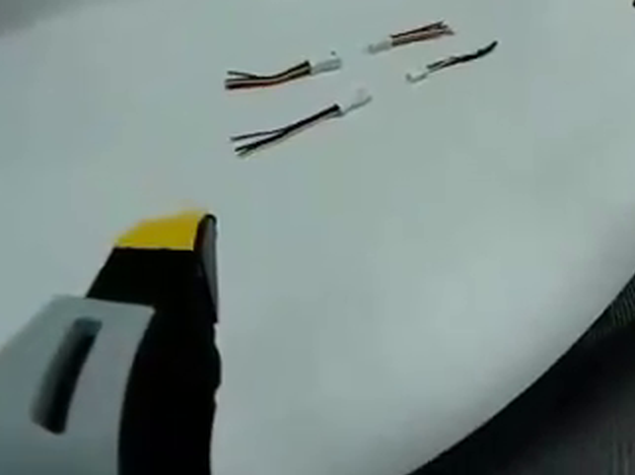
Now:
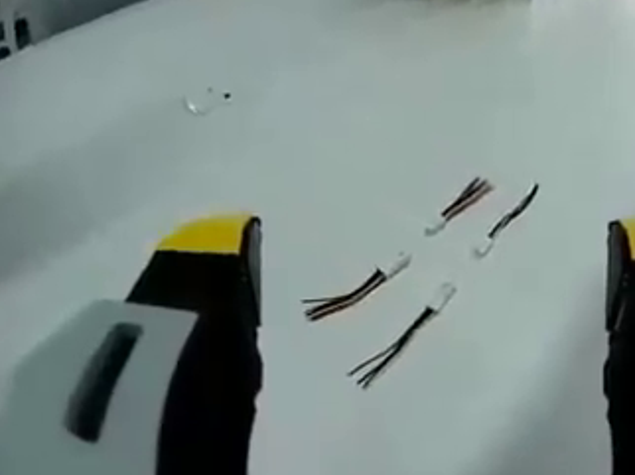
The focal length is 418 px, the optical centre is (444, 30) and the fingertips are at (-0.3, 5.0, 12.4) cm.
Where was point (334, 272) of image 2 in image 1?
[264, 51]
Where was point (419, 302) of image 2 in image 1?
[330, 99]
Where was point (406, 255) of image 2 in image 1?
[336, 57]
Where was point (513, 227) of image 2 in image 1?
[457, 69]
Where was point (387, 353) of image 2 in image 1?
[279, 132]
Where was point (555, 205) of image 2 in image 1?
[507, 64]
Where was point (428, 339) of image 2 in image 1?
[328, 132]
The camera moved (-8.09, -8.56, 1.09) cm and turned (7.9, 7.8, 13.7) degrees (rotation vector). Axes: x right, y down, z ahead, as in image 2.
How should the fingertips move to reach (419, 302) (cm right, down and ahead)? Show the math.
Match in image 1: (330, 99)
Lens distortion: large, but it has little effect on this depth
Without the rotation = (330, 99) rotated by (-7.9, -7.8, -13.7) degrees = (290, 199)
Parallax in x = 290 - 419 = -129 px
Pixels from centre = 290 - 444 = -154 px
Depth = (focal length * move right - pixels from centre * move ahead) / parallax = (418 * (-8.09) - (-154) * 1.09) / (-129) = (-3381.62 - (-167.86)) / (-129) = -3213.76 / (-129) = 24.9 cm
Right of the camera ~ -1.8 cm
Down from the camera ~ 19.2 cm
Offset = (right, down, depth) - fingertips = (-1.8, 19.2, 24.9) - (-0.3, 5.0, 12.4) = (-1.5, 14.2, 12.5) cm
If I closed now, would that point be between the fingertips? no
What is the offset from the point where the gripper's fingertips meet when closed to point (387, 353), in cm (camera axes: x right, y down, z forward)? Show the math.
Match in image 1: (279, 132)
Lens distortion: large, but it has little effect on this depth
Without the rotation = (279, 132) rotated by (-7.9, -7.8, -13.7) degrees = (239, 253)
Parallax in x = 239 - 387 = -148 px
Pixels from centre = 239 - 444 = -205 px
Depth = (focal length * move right - pixels from centre * move ahead) / parallax = (418 * (-8.09) - (-205) * 1.09) / (-148) = (-3381.62 - (-223.45)) / (-148) = -3158.17 / (-148) = 21.3 cm
Right of the camera ~ -3.8 cm
Down from the camera ~ 21.4 cm
Offset = (right, down, depth) - fingertips = (-3.8, 21.4, 21.3) - (-0.3, 5.0, 12.4) = (-3.5, 16.4, 8.9) cm
If I closed now, would that point be between the fingertips? no
